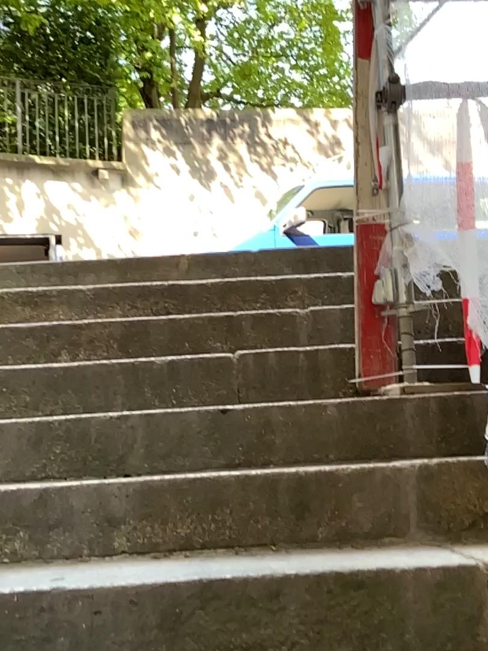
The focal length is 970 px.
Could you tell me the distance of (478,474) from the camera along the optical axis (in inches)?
87.0

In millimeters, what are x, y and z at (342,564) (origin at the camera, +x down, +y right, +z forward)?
(470, 195, 1905)

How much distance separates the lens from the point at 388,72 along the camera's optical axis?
2.84 m

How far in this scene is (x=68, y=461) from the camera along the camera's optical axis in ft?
7.96

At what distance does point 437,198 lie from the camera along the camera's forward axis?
248 cm

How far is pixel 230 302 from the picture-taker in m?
3.44

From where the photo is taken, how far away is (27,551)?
210 cm

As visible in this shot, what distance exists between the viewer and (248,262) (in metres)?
3.88

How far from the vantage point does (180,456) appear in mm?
2472

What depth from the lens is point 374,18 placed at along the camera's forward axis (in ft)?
9.61

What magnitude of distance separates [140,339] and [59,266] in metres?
0.85

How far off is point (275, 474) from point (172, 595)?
20.8 inches

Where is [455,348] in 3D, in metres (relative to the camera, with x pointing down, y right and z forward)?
(0.07, 0.63, 2.88)

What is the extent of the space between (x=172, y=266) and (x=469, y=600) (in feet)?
7.58

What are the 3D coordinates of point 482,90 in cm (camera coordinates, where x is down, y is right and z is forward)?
(-53, 54, 218)
